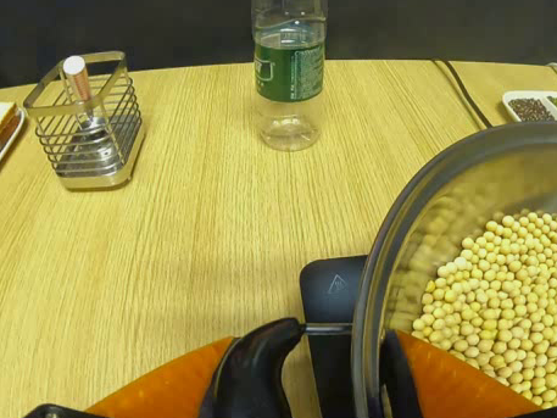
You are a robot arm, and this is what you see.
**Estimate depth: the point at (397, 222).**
The camera is 5.6in from the point at (397, 222).

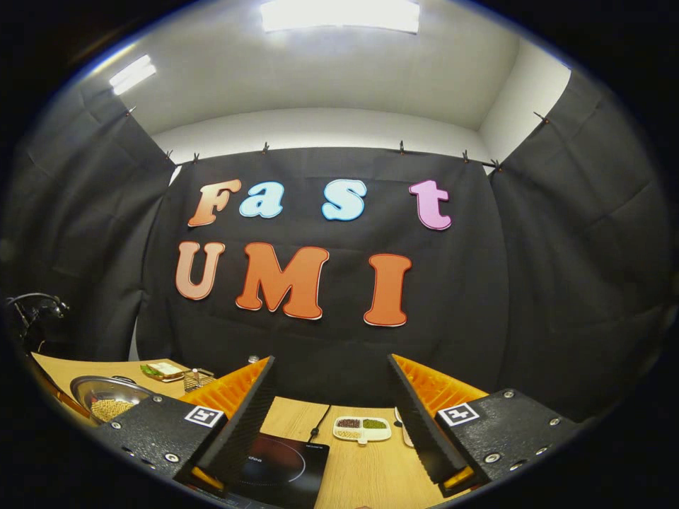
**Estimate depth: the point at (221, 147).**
The camera is 64.8in from the point at (221, 147).

